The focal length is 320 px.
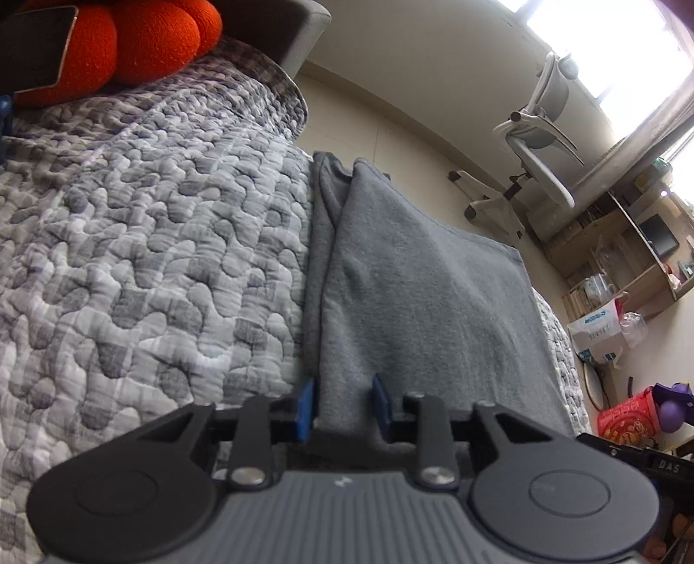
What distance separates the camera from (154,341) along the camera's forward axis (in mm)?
135

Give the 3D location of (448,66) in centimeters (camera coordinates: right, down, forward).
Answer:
(63.2, -142.5, 146.8)

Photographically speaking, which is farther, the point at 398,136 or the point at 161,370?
the point at 398,136

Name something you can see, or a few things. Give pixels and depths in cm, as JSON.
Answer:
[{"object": "white office chair", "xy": [538, 143], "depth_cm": 140.5}, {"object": "quilted grey bedspread", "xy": [152, 244], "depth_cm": 16.0}, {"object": "grey garment", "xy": [413, 295], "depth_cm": 19.9}]

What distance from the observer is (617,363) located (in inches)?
50.95

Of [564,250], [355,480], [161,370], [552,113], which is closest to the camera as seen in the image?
[355,480]

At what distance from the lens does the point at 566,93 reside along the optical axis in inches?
48.35

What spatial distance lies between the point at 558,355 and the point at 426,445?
1.287 feet

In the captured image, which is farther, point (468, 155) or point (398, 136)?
point (468, 155)

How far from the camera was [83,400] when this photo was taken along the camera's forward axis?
10.4 centimetres

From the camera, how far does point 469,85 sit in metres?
1.532

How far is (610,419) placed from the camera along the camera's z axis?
1165 mm

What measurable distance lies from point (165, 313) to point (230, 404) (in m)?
0.056

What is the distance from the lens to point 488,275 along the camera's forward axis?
0.291 m

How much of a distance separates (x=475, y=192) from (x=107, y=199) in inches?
74.80

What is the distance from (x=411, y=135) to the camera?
5.909ft

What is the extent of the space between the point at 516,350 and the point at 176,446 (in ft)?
0.830

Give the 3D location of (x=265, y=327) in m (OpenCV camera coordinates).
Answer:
(-0.042, 0.012, 0.175)
